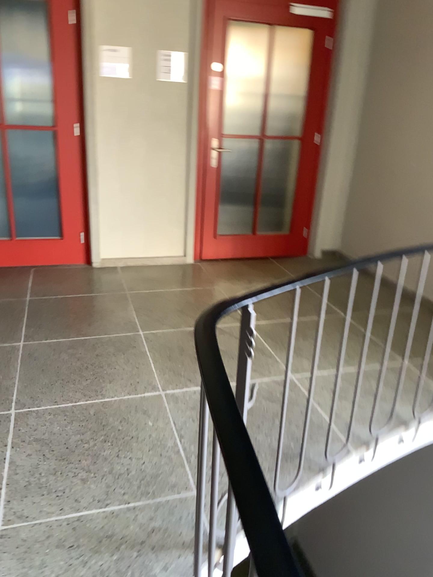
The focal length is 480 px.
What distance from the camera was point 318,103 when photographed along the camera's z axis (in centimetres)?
425

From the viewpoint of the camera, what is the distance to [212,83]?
12.9ft

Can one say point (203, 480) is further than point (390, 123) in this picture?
No

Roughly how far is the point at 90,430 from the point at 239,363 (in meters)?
1.05

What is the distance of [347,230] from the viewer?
4645 mm

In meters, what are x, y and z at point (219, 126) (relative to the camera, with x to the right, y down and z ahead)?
(0.01, -1.35, 4.07)

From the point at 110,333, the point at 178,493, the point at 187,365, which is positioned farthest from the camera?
the point at 110,333

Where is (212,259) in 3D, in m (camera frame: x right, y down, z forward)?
(-0.05, -0.25, 4.47)

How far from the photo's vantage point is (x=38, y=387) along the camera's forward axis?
240 cm

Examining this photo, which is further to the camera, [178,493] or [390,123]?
[390,123]

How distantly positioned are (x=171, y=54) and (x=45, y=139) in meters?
1.18

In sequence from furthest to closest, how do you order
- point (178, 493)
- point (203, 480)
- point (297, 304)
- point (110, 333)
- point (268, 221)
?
point (268, 221)
point (110, 333)
point (297, 304)
point (178, 493)
point (203, 480)

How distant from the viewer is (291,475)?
74.6 inches

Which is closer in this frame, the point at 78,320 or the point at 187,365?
the point at 187,365

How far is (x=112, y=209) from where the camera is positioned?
402 cm

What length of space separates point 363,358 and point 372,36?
321 cm

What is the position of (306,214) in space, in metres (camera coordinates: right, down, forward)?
(0.85, -0.69, 4.59)

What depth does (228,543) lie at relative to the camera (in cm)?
122

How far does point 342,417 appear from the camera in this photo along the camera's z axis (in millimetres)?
2408

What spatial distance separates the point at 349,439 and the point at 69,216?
9.31 feet

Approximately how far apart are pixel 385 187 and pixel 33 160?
286cm

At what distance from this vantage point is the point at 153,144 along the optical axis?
392 cm

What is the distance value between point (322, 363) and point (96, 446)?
4.35ft
